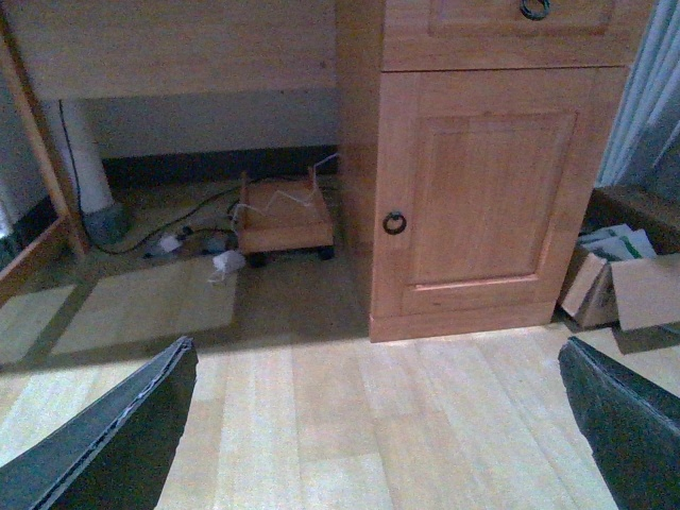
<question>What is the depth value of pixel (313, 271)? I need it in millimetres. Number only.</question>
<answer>1123</answer>
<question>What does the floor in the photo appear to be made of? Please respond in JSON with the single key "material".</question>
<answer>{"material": "wood or wood-effect laminate"}</answer>
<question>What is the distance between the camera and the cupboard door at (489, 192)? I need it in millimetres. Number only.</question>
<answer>761</answer>
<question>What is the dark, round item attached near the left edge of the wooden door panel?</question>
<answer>It is a ring-shaped pull handle.</answer>
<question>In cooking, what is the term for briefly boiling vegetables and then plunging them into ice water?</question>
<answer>Blanching.</answer>
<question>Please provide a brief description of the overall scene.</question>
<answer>The photo shows a low view of a wooden desk with a cabinet section, standing on a pale plank floor. Cables and a small wooden stand on casters are in the shadowed space beneath the desk, and an open cardboard box is to the right of the cabinet. Two dark gripper fingers extend into the view from the lower corners.</answer>
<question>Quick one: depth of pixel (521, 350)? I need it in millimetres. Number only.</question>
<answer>868</answer>
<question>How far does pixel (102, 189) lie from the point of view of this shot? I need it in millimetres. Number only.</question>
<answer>1283</answer>
